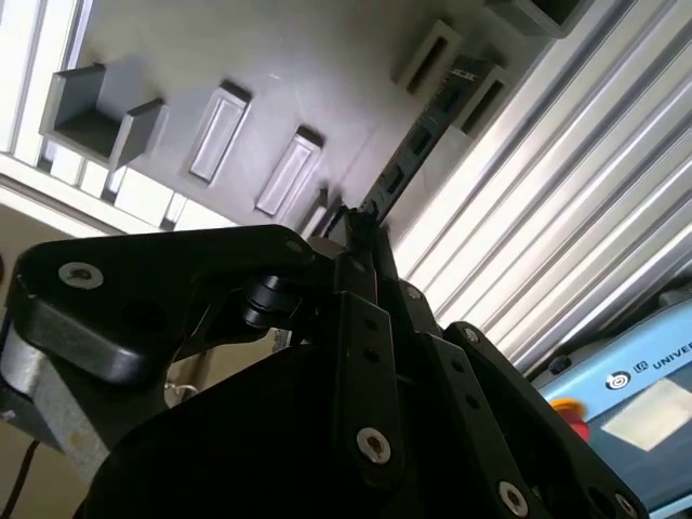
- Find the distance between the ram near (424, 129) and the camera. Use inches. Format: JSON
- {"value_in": 6.0}
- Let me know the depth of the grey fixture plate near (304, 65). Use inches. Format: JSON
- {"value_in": 9.0}
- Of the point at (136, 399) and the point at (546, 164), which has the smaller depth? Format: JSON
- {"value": "point at (136, 399)"}
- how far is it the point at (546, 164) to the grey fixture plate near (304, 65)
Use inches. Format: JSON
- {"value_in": 6.2}
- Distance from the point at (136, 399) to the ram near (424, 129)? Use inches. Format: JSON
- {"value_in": 5.0}
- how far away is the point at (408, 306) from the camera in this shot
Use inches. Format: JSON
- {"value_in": 4.6}
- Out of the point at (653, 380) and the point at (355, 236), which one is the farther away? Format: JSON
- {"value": "point at (653, 380)"}
